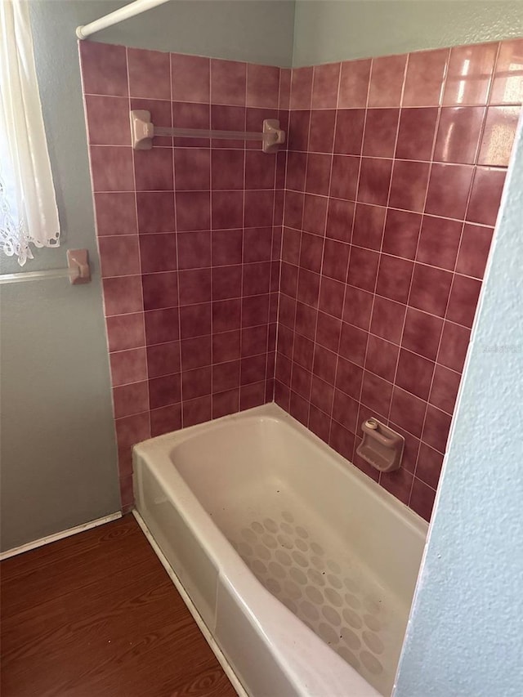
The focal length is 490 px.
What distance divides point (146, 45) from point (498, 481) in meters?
1.72

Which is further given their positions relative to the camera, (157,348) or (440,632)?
(157,348)

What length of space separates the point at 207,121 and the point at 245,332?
88 cm

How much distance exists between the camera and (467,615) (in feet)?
1.56

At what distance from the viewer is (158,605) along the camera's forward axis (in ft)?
5.82

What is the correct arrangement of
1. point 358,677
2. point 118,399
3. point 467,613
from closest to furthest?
point 467,613 < point 358,677 < point 118,399

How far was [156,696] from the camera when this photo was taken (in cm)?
149

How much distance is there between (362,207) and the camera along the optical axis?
1.71 m

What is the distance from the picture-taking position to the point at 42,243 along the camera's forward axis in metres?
1.53

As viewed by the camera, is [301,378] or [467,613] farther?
[301,378]

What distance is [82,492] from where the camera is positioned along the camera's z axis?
202 cm

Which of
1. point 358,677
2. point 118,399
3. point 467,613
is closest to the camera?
point 467,613

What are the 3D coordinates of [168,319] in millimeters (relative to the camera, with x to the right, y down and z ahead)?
(-374, -115, 1966)

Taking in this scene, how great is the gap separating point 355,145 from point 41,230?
3.53ft

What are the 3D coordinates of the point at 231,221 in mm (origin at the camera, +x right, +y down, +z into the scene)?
(-120, -510, 1966)

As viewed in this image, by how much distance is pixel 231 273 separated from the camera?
205cm

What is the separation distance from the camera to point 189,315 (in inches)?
79.2

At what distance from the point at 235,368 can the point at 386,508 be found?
882 mm

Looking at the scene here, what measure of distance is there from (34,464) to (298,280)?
50.3 inches

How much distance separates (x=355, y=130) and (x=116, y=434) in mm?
1477

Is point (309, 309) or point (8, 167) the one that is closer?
point (8, 167)

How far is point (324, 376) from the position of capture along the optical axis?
6.73 ft

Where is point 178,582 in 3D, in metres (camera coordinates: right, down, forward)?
(-0.32, 0.89, 1.85)
